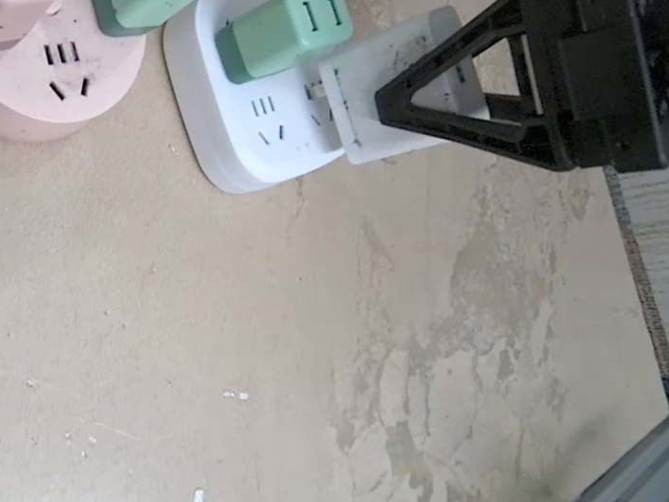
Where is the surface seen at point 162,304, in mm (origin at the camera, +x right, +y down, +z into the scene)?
(-79, 24, 297)

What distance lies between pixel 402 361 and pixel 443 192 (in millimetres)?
124

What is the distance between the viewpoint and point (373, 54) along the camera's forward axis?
320 millimetres

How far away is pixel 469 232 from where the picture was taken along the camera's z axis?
514 millimetres

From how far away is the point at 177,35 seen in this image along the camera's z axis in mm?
301

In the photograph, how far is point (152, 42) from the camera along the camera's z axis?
0.310m

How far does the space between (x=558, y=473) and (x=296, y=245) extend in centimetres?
27.7

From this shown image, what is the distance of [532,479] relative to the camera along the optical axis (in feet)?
1.709

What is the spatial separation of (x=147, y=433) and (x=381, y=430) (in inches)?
6.35

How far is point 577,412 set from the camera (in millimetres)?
583

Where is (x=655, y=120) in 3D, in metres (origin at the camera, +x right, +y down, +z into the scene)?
(0.094, -0.040, 0.251)

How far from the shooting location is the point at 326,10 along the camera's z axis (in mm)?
293

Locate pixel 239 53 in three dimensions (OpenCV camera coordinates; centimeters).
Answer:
(-4.3, -8.5, 29.5)

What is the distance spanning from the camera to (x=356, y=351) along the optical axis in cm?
40.0

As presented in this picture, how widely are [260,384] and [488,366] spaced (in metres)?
0.211

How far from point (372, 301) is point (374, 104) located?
0.131m

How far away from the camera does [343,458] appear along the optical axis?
0.379 meters
